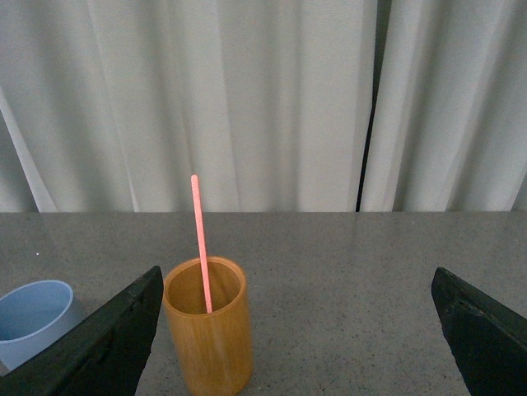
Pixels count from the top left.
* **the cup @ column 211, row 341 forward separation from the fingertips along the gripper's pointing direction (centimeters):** 11.0
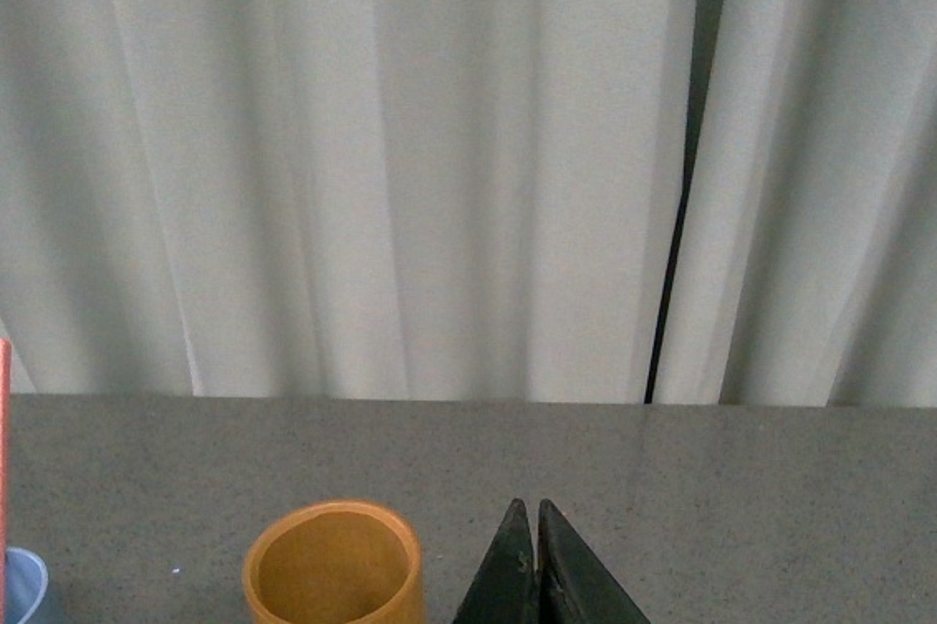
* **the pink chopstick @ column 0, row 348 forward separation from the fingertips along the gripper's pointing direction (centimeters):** 19.9
